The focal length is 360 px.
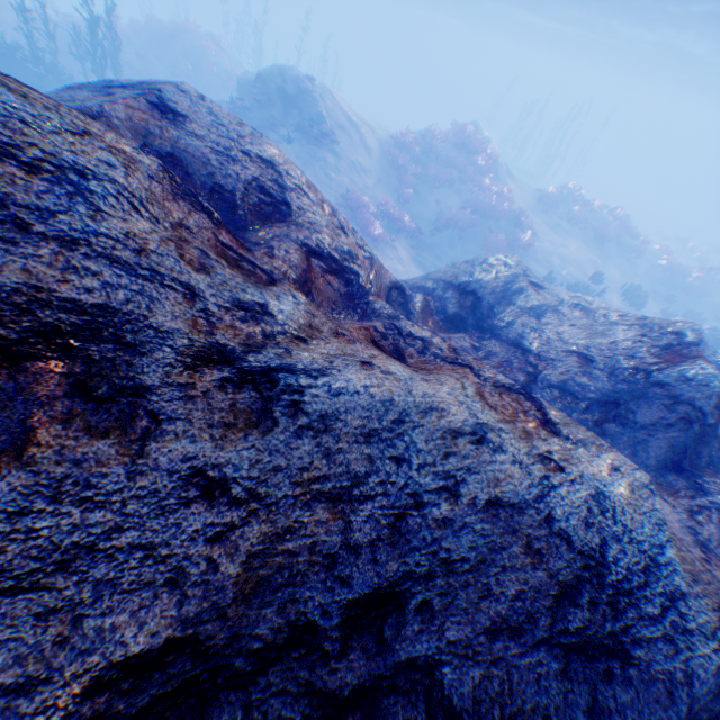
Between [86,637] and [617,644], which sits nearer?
[86,637]

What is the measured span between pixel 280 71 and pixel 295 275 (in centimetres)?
1788

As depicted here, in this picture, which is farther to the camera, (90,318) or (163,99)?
(163,99)

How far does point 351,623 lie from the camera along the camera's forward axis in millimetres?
2035

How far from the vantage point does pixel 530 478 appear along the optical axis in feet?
8.42

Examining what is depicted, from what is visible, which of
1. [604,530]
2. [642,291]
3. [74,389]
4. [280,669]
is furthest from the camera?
[642,291]

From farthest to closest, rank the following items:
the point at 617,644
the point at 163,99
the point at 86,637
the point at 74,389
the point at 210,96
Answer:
the point at 210,96 → the point at 163,99 → the point at 617,644 → the point at 74,389 → the point at 86,637

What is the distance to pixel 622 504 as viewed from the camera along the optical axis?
254cm

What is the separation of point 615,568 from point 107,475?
116 inches

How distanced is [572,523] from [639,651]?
70 cm

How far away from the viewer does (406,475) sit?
2393mm

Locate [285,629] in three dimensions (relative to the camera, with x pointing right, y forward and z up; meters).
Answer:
(-0.40, 1.94, -1.45)

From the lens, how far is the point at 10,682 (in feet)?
4.43

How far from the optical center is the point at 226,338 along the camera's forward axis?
2.32 m

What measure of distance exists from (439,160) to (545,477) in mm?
21706

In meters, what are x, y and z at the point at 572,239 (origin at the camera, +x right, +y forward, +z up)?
(12.60, 21.39, 7.19)

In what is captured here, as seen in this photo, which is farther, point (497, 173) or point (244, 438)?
point (497, 173)

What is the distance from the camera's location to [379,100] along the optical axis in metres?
68.4

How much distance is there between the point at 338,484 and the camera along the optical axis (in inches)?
88.1

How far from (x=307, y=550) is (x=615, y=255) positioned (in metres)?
27.1

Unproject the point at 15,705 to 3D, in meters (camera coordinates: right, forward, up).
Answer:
(-1.29, 1.34, -1.29)

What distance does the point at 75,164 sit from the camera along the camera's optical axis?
2.08m

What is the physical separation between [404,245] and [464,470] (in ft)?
53.8
